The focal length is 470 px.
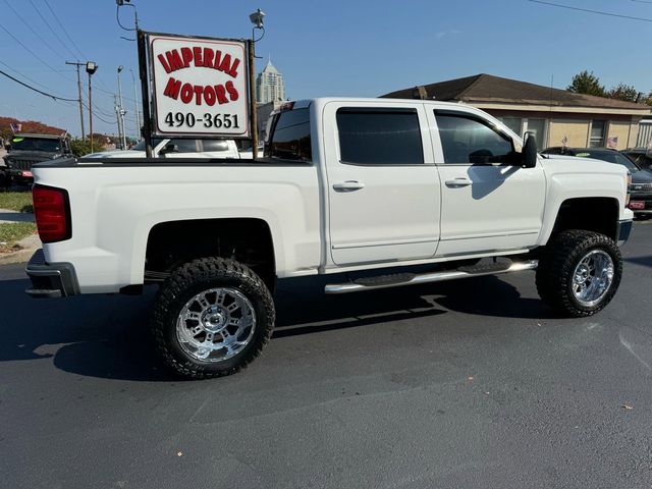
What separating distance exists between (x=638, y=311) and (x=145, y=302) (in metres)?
5.38

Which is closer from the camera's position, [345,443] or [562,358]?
[345,443]

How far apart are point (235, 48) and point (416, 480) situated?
4773 mm

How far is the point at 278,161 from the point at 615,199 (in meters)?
3.50

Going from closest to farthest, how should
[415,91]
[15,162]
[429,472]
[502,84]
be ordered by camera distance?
[429,472] → [415,91] → [15,162] → [502,84]

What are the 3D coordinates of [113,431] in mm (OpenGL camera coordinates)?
(-1313, -1156, -2932)

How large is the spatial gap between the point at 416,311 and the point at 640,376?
205cm

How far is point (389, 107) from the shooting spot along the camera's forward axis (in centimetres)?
405

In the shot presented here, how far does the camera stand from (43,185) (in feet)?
9.95

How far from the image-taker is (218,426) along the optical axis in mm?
2971

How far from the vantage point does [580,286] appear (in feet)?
15.8

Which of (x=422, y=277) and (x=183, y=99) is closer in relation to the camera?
(x=422, y=277)

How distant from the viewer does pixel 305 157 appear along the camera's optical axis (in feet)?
13.0

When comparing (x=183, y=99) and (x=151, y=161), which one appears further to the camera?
(x=183, y=99)

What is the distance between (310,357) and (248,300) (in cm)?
78

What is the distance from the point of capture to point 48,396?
11.0ft

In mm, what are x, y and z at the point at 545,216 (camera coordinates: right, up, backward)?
(2134, 272, -4609)

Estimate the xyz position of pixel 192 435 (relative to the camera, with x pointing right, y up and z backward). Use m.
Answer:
(-0.81, -1.16, -2.88)

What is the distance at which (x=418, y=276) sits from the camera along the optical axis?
4.18 meters

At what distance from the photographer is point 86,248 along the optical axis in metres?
3.17

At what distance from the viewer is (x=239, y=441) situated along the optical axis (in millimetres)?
2809

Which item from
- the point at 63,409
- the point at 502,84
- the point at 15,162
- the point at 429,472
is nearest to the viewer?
the point at 429,472

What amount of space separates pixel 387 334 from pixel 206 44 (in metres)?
3.69
